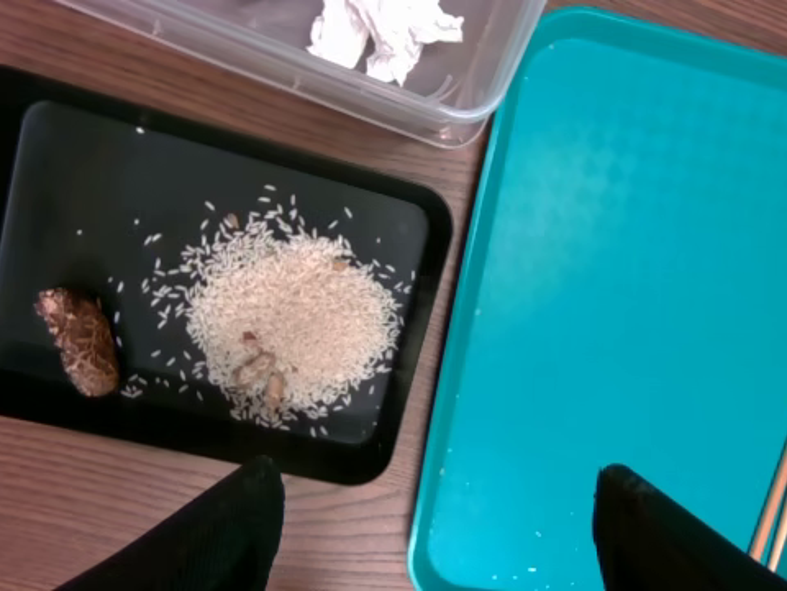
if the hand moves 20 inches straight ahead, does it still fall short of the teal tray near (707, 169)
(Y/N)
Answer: N.
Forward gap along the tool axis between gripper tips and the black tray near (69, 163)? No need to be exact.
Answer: Approximately 10 inches.
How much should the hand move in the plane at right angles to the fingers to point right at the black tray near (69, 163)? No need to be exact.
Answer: Left by 9 inches, then up by 0 inches.
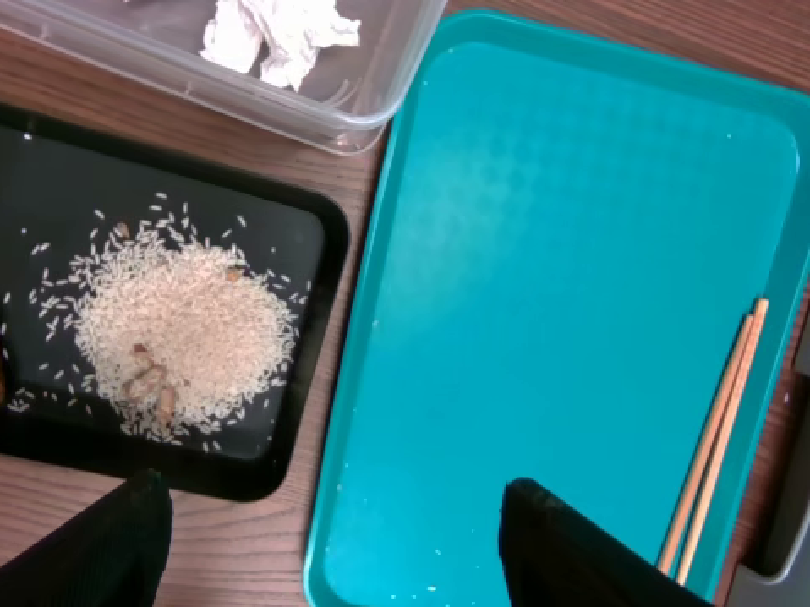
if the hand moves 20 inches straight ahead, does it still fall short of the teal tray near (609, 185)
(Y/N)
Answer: N.
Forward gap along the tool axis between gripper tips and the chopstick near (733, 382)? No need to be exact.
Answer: Approximately 10 inches.
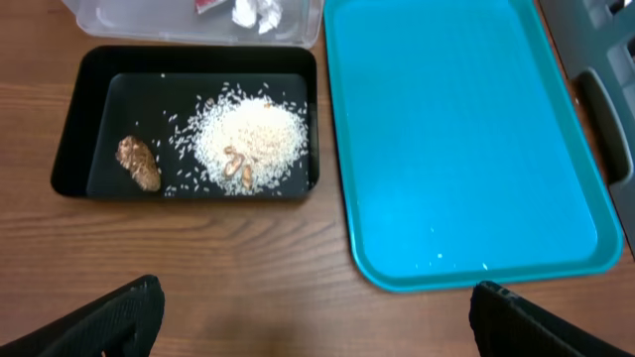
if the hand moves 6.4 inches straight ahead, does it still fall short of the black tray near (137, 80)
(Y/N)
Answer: Y.
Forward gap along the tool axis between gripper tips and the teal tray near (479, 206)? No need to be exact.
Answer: Approximately 10 inches.
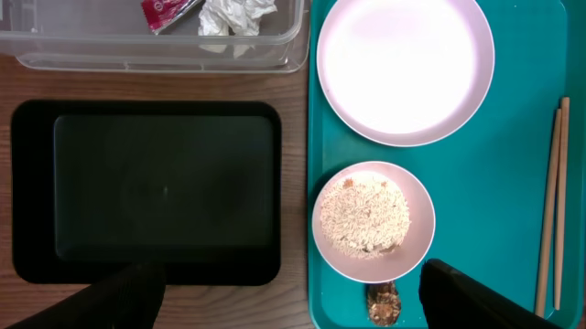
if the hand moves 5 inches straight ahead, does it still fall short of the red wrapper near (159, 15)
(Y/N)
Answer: Y.
